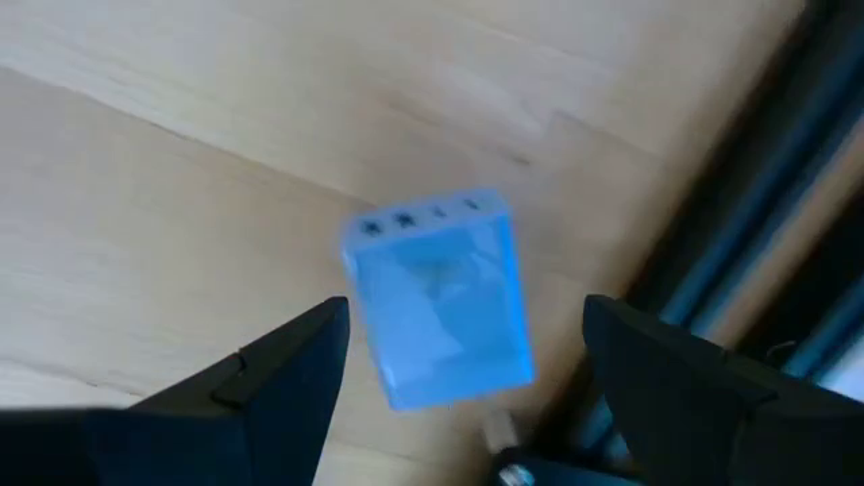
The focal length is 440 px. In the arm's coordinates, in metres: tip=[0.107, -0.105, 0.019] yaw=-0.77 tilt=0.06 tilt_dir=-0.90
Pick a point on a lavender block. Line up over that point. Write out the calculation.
Lavender block: at (439, 304)
Spot straight below the gripper: (465, 289)
Offset right in the image: about -0.007 m
Offset up in the image: about -0.004 m
Image right, in the arm's axes = (cos(yaw), sin(yaw)) = (cos(-0.77), sin(-0.77)) = (0.718, -0.696)
Image up, in the arm's axes = (-sin(yaw), cos(yaw)) = (0.696, 0.718)
Move = offset right * image right + offset up * image up = -0.007 * (0.718, -0.696) + (-0.004) * (0.696, 0.718) = (-0.008, 0.002) m
Target = tip + move = (0.107, -0.105) + (-0.008, 0.002) = (0.099, -0.103) m
Distance to move = sqrt((-0.008)^2 + 0.002^2) = 0.008 m
Lined up before moving (within 0.02 m)? 0.008 < 0.02, so yes
